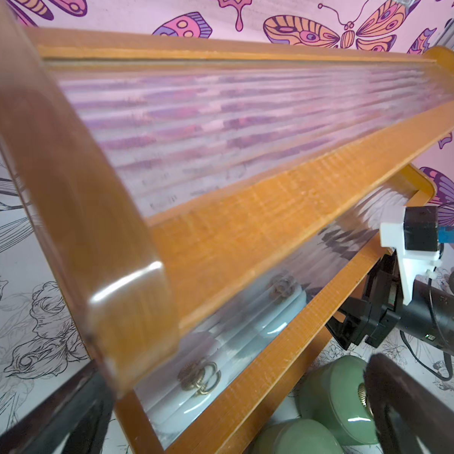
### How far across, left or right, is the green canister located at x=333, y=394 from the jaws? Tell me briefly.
9.3 centimeters right or so.

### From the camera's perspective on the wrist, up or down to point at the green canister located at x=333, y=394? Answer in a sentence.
I'd say down.

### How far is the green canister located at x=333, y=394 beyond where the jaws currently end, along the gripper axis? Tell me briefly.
About 9.9 centimeters along the axis.

